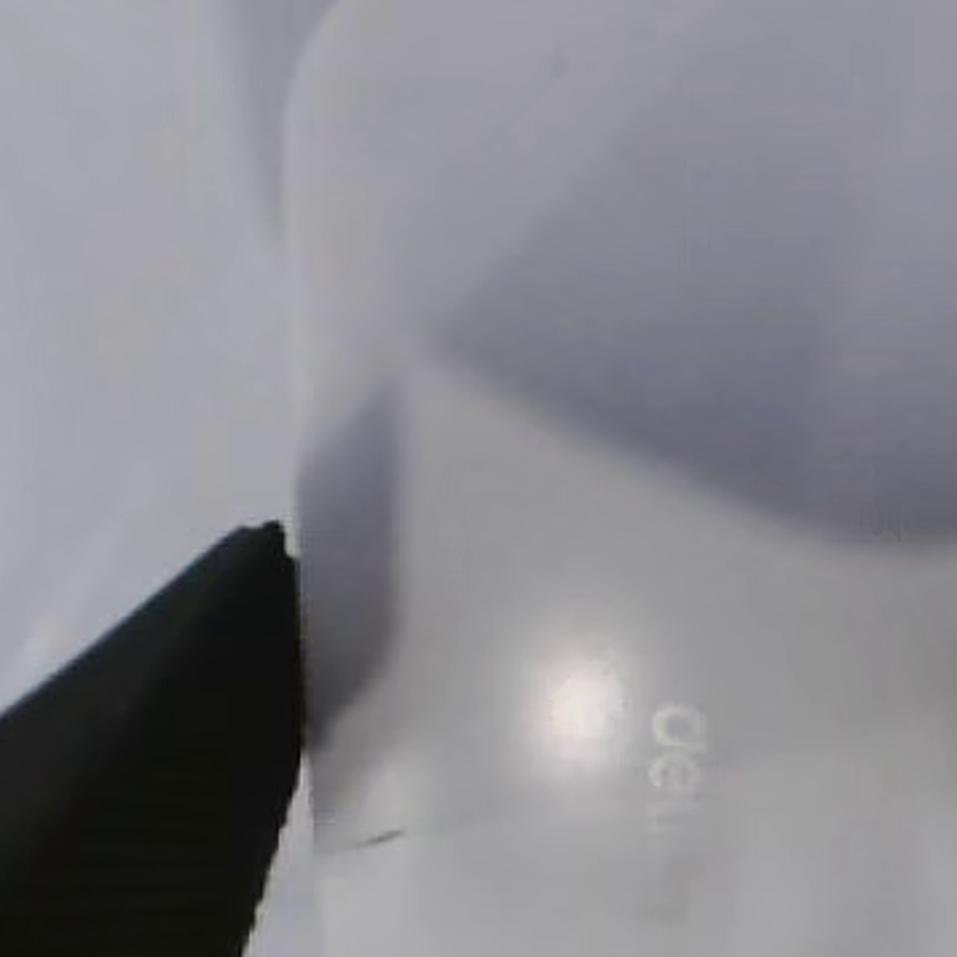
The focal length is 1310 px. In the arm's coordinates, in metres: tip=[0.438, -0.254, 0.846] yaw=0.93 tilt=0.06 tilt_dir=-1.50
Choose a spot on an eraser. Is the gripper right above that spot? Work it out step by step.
Eraser: pixel (714, 483)
Going straight down, the gripper lands at: (650, 604)
Gap right in the picture ≈ 0.005 m
Gap up in the picture ≈ 0.023 m
Picture right, in the arm's axes = (cos(yaw), sin(yaw)) = (cos(0.93), sin(0.93)) = (0.598, 0.802)
Picture up, in the arm's axes = (-sin(yaw), cos(yaw)) = (-0.802, 0.598)
Move = gap right * picture right + gap up * picture up = 0.005 * (0.598, 0.802) + 0.023 * (-0.802, 0.598) = (-0.015, 0.018) m
Goal = tip + move = (0.438, -0.254) + (-0.015, 0.018) = (0.423, -0.236) m
Length of the move = sqrt((-0.015)^2 + 0.018^2) = 0.023 m
Lined up (within 0.02 m)? 0.023 >= 0.02, so no
